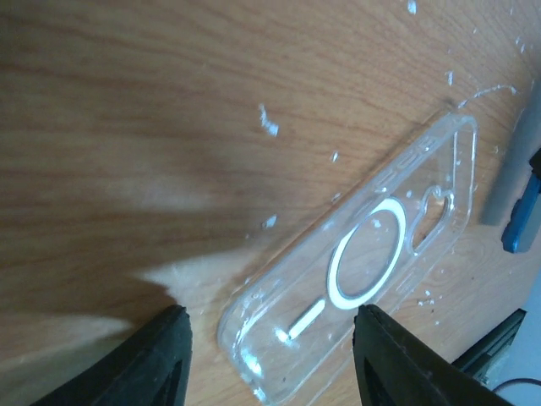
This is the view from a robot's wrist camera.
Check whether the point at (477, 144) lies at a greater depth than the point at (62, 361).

Yes.

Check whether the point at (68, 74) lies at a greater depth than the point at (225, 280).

No.

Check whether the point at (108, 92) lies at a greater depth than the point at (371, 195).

No.

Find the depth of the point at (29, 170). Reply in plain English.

Around 0.061 metres.

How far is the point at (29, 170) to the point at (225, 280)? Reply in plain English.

Best guess: 0.060 metres.

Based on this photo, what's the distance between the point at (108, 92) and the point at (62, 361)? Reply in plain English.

Around 0.063 metres, point to point.

